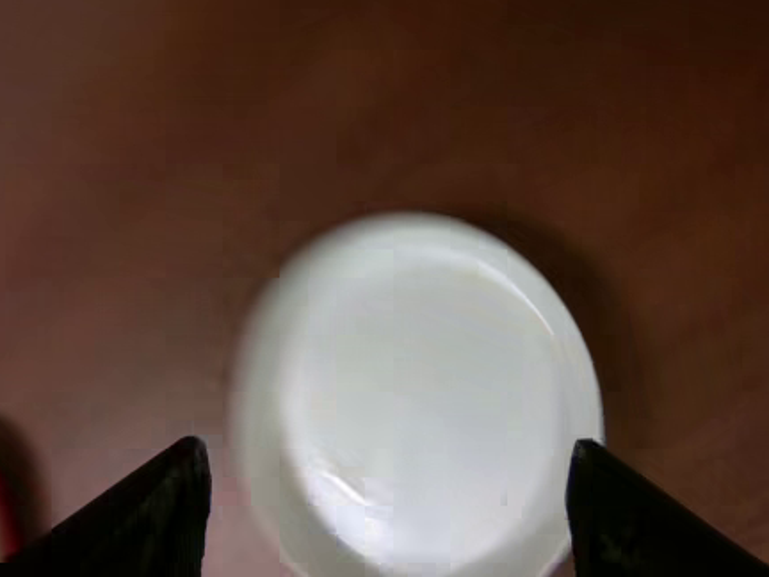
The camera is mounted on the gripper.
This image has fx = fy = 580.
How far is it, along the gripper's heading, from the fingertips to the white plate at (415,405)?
156 millimeters
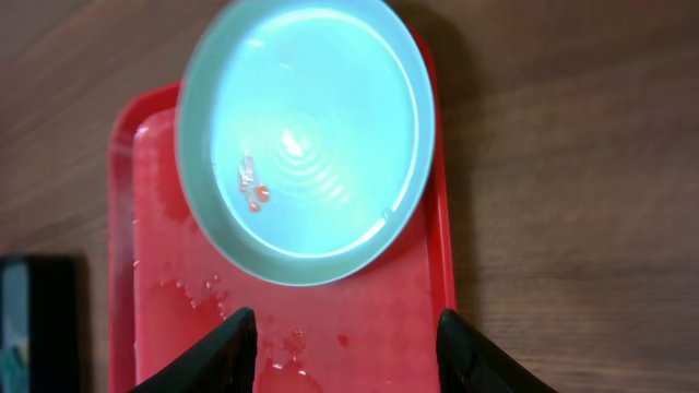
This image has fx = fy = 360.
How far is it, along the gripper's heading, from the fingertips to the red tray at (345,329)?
94 millimeters
